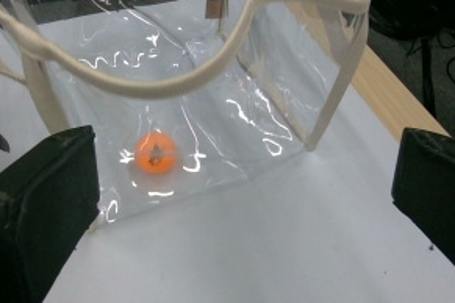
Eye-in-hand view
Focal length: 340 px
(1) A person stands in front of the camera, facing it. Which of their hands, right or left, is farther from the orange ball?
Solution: left
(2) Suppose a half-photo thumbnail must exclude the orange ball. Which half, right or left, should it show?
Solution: right
